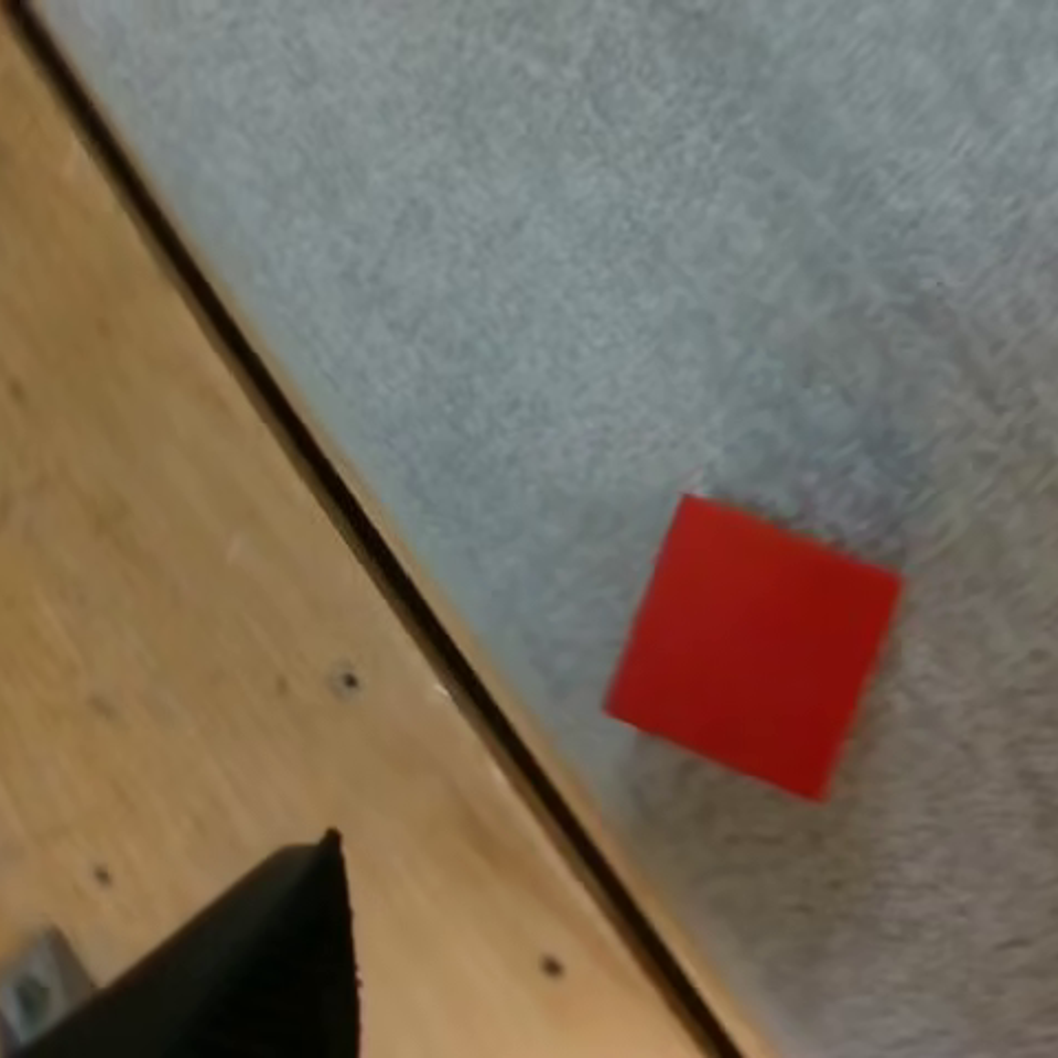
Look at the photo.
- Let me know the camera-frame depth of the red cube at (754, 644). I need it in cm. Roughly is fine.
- approx. 22 centimetres
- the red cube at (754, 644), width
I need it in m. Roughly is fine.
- approx. 0.04 metres
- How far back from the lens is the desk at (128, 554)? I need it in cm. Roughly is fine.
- approx. 28 centimetres
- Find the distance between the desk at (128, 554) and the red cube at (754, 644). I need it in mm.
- approx. 142 millimetres
